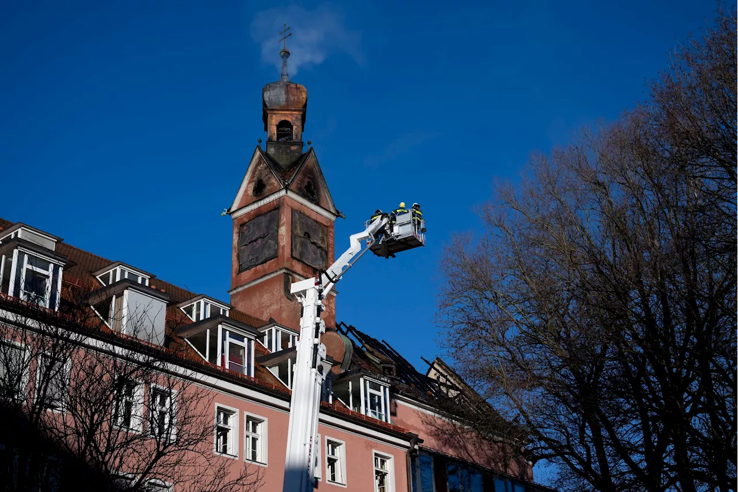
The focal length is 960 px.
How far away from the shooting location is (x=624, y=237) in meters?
27.8

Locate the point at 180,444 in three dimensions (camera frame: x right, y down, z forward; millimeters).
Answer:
(-3787, 3984, 19234)

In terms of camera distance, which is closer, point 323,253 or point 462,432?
point 462,432

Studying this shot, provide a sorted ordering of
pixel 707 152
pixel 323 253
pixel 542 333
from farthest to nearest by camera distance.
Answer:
pixel 323 253 > pixel 542 333 > pixel 707 152

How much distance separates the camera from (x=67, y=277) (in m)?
28.2

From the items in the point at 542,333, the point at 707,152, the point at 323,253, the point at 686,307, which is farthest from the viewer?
the point at 323,253

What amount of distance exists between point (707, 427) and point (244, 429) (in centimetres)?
1258

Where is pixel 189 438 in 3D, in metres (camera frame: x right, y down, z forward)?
(-3.79, 4.07, 20.23)

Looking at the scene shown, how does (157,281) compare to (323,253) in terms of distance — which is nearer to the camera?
(157,281)

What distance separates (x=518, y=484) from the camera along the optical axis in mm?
37344

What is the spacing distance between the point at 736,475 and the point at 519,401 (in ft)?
24.8

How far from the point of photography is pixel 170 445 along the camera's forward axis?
60.7 ft

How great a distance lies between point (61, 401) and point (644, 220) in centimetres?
1733

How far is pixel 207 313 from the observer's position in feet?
103

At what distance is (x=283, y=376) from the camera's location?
30688 millimetres

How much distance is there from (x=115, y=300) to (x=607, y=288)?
13768 mm

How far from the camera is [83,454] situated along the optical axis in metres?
17.1

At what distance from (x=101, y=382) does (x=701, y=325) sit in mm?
15000

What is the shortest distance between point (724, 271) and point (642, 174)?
5.05 metres

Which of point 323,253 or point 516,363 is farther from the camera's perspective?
point 323,253

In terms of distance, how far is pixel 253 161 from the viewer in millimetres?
44156

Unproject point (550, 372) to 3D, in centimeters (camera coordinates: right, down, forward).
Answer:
(562, 391, 2962)

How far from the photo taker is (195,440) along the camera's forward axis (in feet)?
64.5
